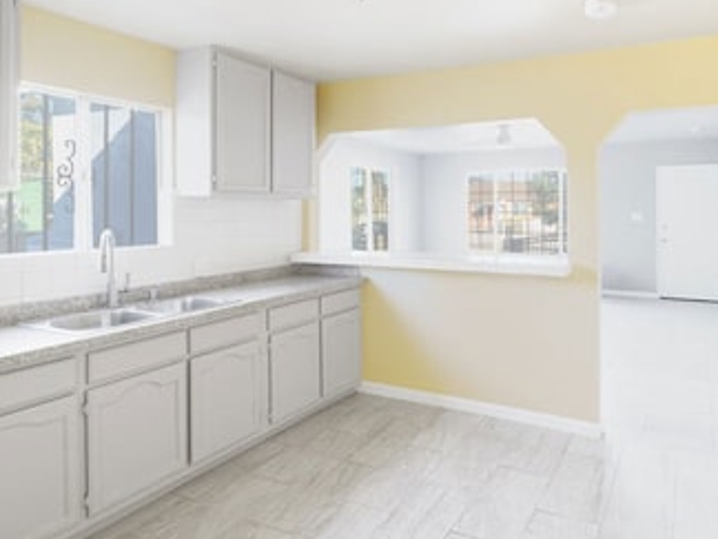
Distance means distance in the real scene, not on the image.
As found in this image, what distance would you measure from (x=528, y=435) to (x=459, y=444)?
404 mm

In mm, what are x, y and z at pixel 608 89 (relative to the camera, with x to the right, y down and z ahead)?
(1390, -1000, 3067)

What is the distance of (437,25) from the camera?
9.28ft

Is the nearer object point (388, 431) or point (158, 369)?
point (158, 369)

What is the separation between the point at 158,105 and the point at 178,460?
1.85 metres

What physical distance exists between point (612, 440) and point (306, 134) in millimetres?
2685

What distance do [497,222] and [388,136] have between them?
248 centimetres

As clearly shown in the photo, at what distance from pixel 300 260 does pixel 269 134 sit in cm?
94

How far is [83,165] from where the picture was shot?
11.0 feet

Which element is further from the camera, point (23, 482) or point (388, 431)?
point (388, 431)

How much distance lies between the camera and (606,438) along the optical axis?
326 centimetres

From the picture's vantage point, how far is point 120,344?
9.01ft

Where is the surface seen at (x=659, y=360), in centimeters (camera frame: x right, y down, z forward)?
(245, 74, 458)

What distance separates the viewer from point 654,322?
5.86 meters

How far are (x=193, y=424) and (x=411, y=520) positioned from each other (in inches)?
43.8

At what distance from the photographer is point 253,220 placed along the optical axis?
4.07 metres

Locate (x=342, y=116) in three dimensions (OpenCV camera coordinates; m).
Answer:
(-0.08, -1.05, 4.11)

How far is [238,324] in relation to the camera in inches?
129

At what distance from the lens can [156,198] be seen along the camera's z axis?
144 inches

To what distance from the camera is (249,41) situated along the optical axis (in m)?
3.29

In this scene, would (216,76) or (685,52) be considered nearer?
(685,52)
